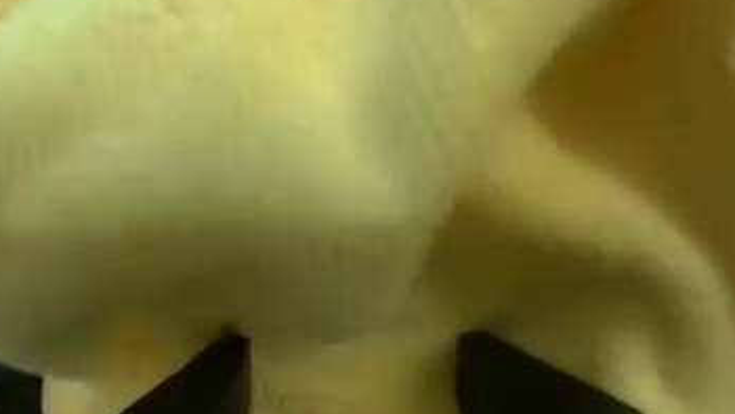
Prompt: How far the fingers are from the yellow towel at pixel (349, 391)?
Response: approximately 0.006 meters

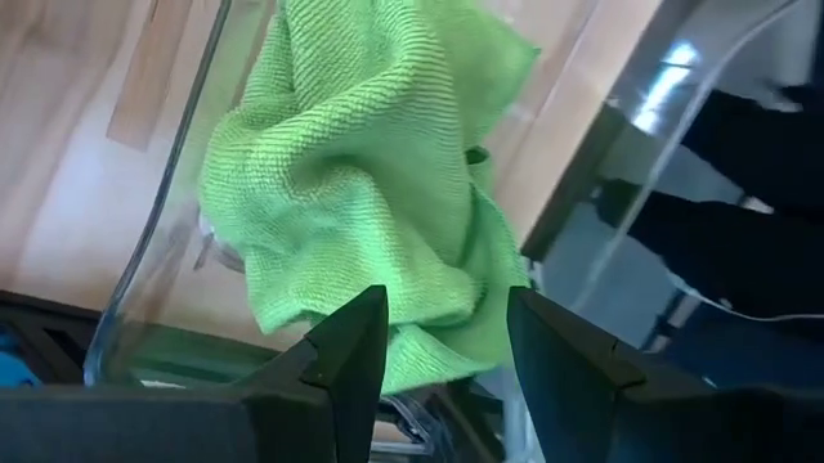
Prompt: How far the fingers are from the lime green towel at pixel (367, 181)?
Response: approximately 0.060 meters

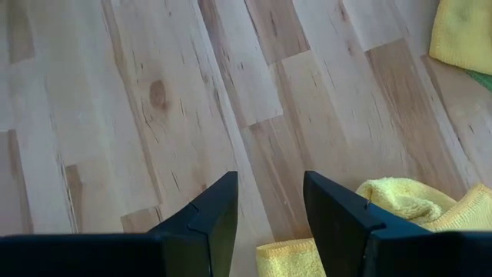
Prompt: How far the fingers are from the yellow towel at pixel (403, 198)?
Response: approximately 0.131 meters

